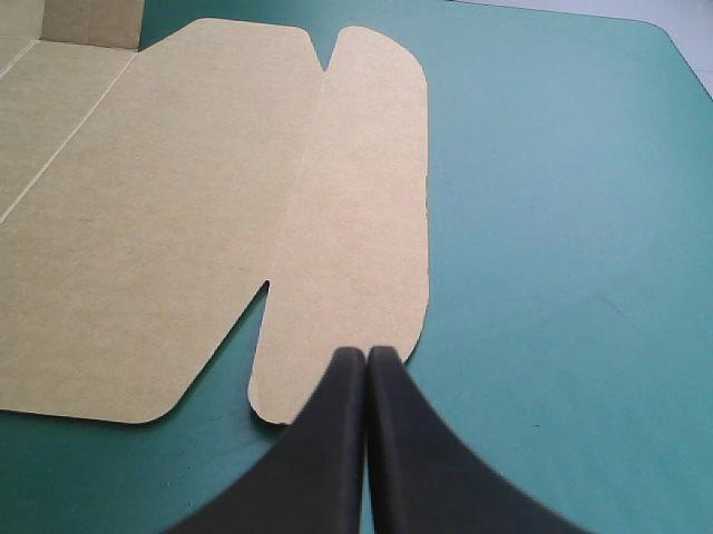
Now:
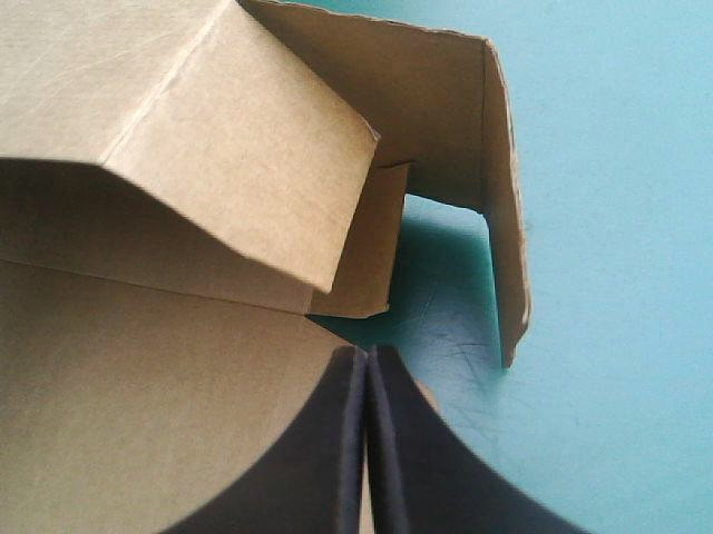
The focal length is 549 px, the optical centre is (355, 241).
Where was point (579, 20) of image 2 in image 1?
[430, 59]
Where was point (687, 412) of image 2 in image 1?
[520, 278]
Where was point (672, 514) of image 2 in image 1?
[514, 344]
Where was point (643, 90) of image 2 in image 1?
[476, 99]
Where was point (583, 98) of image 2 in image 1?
[434, 98]
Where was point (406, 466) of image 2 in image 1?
on the gripper
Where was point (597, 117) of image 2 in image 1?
[445, 108]
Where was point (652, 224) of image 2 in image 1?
[486, 169]
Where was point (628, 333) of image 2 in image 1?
[473, 229]
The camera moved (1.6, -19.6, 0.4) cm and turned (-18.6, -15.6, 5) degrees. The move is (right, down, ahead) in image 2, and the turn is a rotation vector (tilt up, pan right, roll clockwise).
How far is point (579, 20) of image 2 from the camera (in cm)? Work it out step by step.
Match in image 1: (430, 59)
Lens distortion: small
Corrected for the turn = (430, 59) rotated by (18.6, 15.6, -5) degrees = (595, -217)
Disparity in y = -217 − 20 = -237 px
Pixels from centre = -217 − 241 = -458 px
Depth = (focal length × move down − pixels from centre × move ahead) / disparity = (549 × (-19.6) − (-458) × 0.4) / (-237) = (-10760.4 − (-183.2)) / (-237) = -10577.2 / (-237) = 44.6 cm
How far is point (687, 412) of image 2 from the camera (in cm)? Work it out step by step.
Match in image 1: (520, 278)
Lens distortion: small
Corrected for the turn = (520, 278) rotated by (18.6, 15.6, -5) degrees = (709, 63)
Disparity in y = 63 − 412 = -349 px
Pixels from centre = 63 − 241 = -178 px
Depth = (focal length × move down − pixels from centre × move ahead) / disparity = (549 × (-19.6) − (-178) × 0.4) / (-349) = (-10760.4 − (-71.2)) / (-349) = -10689.2 / (-349) = 30.6 cm
